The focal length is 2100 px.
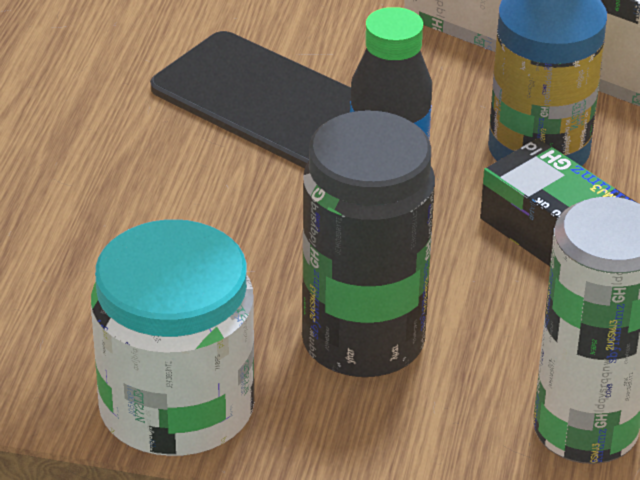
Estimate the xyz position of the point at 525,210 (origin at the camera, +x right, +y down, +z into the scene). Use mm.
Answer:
(112, -16, 1146)

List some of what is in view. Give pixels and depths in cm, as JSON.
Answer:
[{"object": "jar", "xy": [173, 337], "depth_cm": 98.8}, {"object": "phone", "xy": [253, 93], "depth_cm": 125.6}]

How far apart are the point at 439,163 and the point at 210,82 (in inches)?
5.93

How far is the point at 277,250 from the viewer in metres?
1.16

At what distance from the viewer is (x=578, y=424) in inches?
40.12

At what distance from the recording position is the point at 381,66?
110.7 cm

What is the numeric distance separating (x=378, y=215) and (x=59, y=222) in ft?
0.79

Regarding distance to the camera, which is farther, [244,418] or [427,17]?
[427,17]

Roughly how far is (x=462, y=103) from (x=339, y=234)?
270 mm

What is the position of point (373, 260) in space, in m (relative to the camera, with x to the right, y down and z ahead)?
(0.026, 0.010, 1.025)

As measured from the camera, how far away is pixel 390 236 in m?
1.02

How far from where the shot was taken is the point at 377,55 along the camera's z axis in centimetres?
110.4

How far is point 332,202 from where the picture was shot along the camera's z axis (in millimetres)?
1013

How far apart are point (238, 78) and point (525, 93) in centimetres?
18.8

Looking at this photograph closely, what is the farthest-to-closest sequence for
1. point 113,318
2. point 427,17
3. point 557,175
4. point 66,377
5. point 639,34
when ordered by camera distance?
point 427,17, point 639,34, point 557,175, point 66,377, point 113,318

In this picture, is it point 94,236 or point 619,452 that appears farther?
point 94,236

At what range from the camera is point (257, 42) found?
4.299 ft

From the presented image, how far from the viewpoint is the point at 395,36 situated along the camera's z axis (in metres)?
1.10
